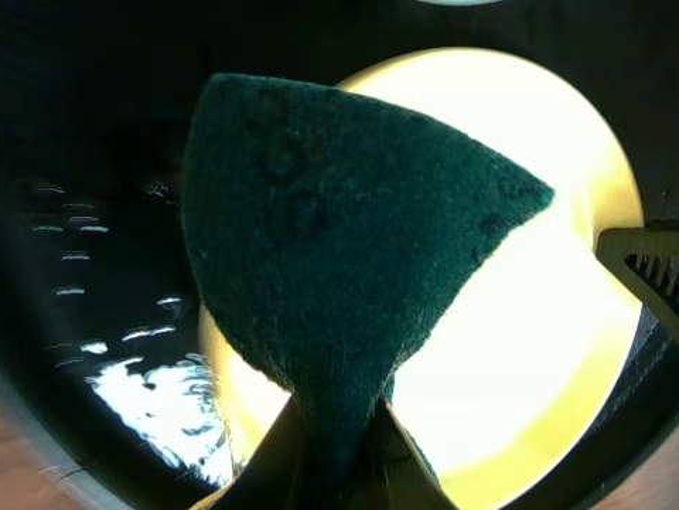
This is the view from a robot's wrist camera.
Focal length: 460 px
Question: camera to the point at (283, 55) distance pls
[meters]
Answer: 0.15

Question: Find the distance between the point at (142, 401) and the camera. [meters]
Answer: 0.16

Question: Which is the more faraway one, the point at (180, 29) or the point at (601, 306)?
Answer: point at (601, 306)

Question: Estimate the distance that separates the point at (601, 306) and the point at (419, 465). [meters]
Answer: 0.19

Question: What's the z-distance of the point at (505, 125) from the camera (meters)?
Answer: 0.18

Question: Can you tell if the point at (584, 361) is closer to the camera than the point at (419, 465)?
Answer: Nope.

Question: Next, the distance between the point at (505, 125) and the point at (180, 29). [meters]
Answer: 0.12

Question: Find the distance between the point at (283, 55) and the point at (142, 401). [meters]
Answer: 0.13

